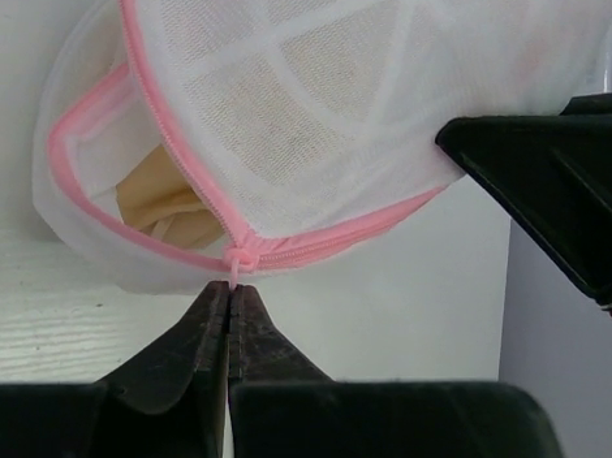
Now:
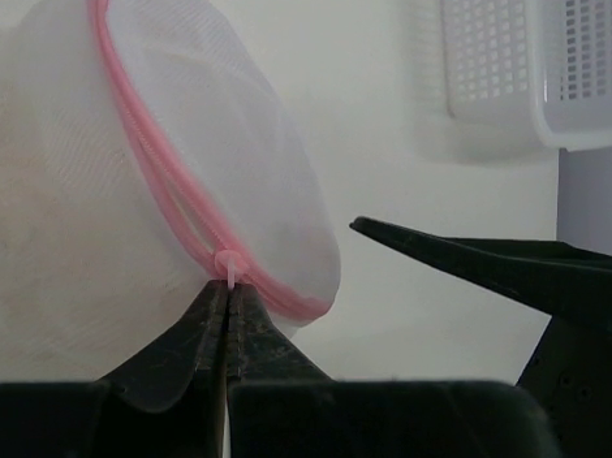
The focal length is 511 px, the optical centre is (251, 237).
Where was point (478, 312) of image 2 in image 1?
[447, 291]
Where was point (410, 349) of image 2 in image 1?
[389, 323]
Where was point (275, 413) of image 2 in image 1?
on the gripper
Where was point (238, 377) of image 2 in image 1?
on the gripper
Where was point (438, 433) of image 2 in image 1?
on the gripper
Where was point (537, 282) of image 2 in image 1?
moved
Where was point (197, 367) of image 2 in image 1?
on the gripper
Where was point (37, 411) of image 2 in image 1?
on the gripper
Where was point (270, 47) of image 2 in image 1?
out of view
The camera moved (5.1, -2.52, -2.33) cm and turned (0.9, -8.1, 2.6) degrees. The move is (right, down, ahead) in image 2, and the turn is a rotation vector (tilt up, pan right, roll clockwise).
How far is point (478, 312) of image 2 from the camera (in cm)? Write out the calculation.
In image 1: (447, 291)
Lens distortion: small
With the camera's turn undone = (447, 291) rotated by (-0.9, 8.1, -2.6) degrees = (538, 292)
Parallax in x = 538 - 478 = 60 px
Pixels from centre = 538 - 251 = 287 px
Depth = (focal length × move right - pixels from centre × move ahead) / parallax = (511 × 5.1 - 287 × (-2.33)) / 60 = (2606.1 - (-668.71)) / 60 = 3274.81 / 60 = 54.6 cm
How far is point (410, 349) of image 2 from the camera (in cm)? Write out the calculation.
In image 1: (389, 323)
Lens distortion: small
With the camera's turn undone = (389, 323) rotated by (-0.9, 8.1, -2.6) degrees = (475, 328)
Parallax in x = 475 - 410 = 65 px
Pixels from centre = 475 - 251 = 224 px
Depth = (focal length × move right - pixels from centre × move ahead) / parallax = (511 × 5.1 - 224 × (-2.33)) / 65 = (2606.1 - (-521.92)) / 65 = 3128.02 / 65 = 48.1 cm
